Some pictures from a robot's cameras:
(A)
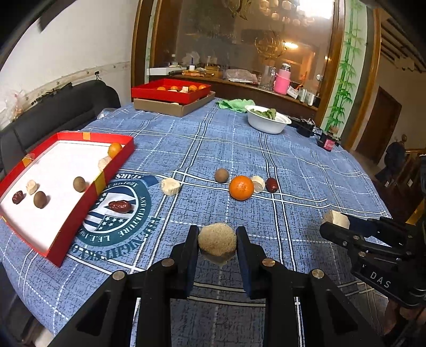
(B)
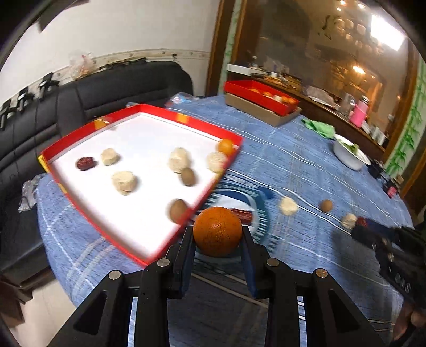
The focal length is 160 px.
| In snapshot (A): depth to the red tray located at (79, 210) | 15.2 centimetres |
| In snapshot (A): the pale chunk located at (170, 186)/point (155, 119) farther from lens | point (155, 119) |
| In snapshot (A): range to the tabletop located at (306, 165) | 34.5 centimetres |
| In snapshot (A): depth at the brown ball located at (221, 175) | 24.4 centimetres |
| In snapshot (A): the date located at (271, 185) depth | 24.8 centimetres |
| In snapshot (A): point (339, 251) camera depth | 17.4 centimetres |
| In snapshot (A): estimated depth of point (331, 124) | 81.2 centimetres |
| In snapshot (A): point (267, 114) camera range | 45.3 centimetres |
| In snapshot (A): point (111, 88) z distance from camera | 96.8 centimetres |
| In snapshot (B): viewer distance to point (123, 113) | 29.2 centimetres |
